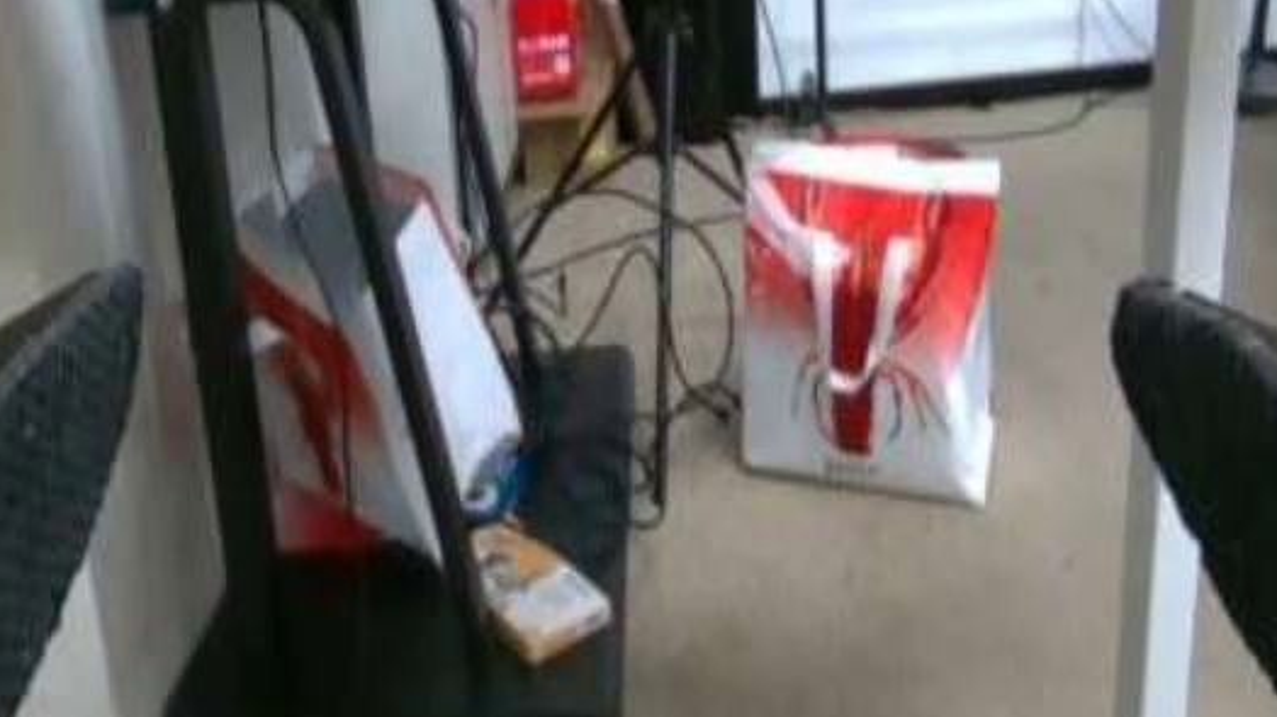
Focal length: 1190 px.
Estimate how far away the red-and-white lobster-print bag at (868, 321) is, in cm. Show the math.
Actual span ≈ 27.5 cm
Edge pixels: (746, 319), (989, 324)
Apparent span = √((989 - 746)² + (324 - 319)²) = 243 px
Distance = focal length · actual span / apparent span = 1190 · 27.5 / 243 = 134.7 cm
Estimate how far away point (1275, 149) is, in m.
2.343
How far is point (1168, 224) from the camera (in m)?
0.705
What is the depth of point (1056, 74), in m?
2.819
